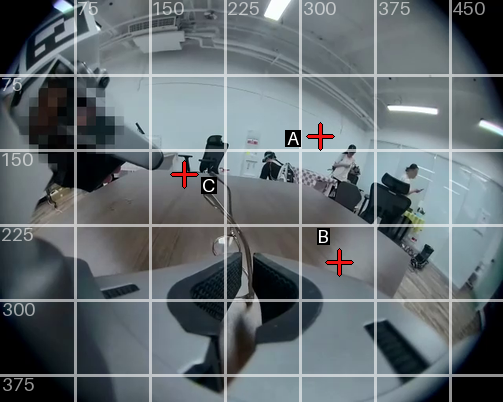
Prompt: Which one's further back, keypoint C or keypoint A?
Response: keypoint A

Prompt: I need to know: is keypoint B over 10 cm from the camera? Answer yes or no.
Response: yes

